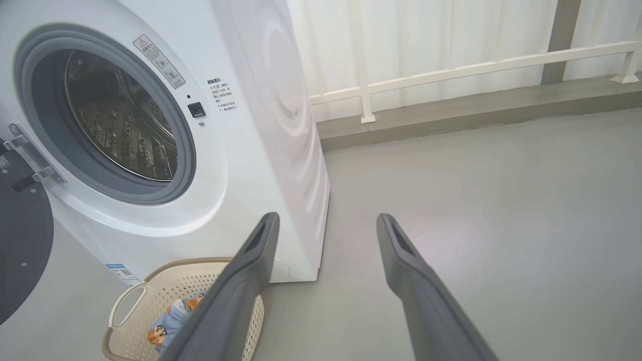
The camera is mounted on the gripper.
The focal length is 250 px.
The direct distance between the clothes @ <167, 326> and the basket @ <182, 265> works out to 140 mm.
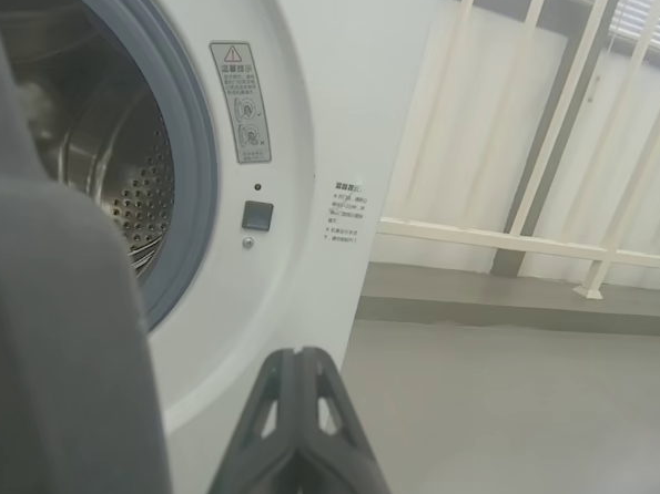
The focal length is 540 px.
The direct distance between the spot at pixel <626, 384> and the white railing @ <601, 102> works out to 768 mm.
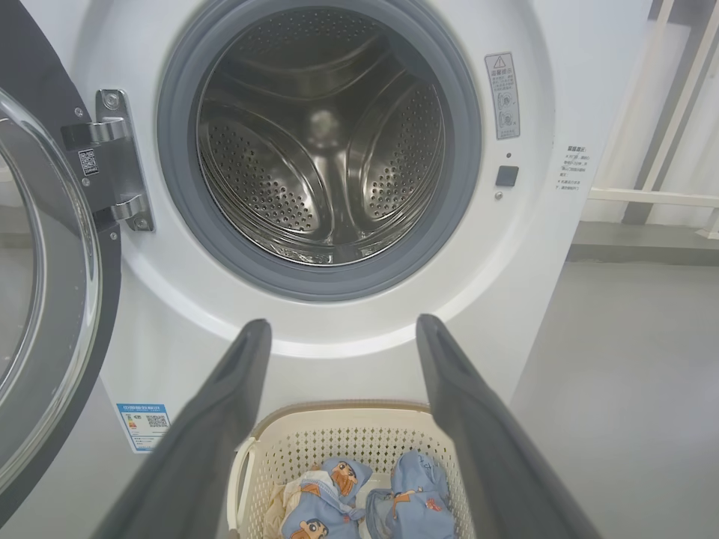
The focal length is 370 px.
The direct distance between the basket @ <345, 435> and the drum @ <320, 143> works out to 511 mm.
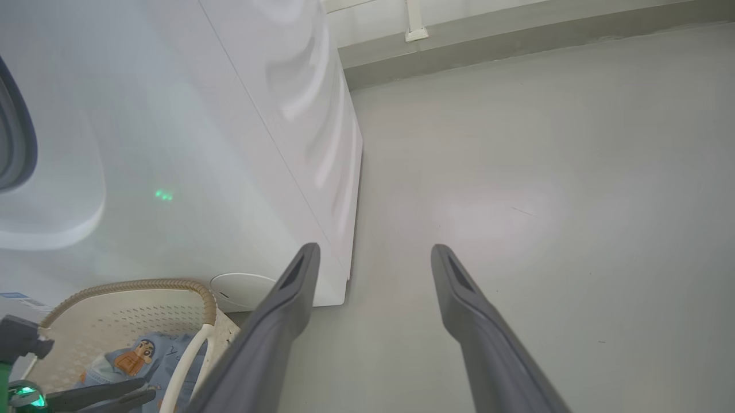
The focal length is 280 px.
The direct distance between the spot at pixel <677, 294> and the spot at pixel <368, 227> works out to 499 mm.
